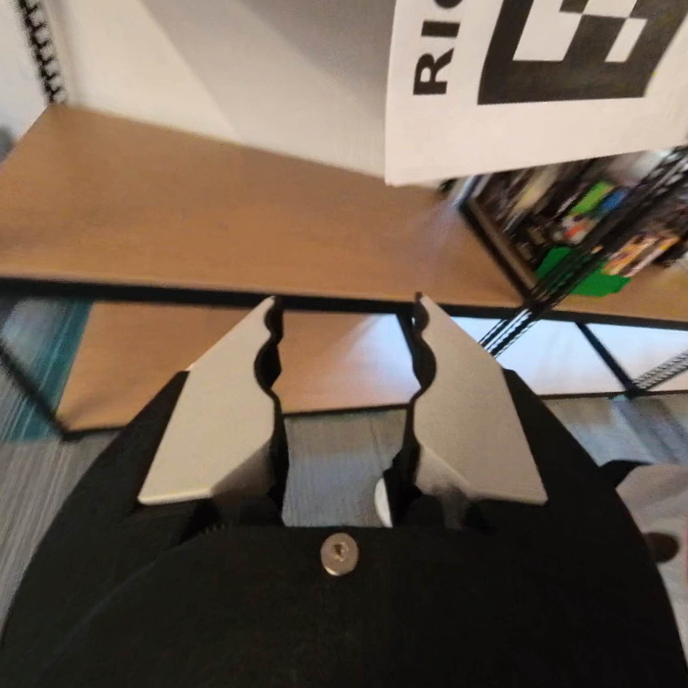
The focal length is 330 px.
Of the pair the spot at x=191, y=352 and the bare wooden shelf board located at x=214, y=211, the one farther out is the spot at x=191, y=352.
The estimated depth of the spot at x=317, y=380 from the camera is 48.9 inches.
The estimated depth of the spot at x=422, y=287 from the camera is 32.2 inches.
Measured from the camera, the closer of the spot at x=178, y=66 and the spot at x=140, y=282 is the spot at x=140, y=282.
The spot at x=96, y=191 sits 26.0 inches from the camera.
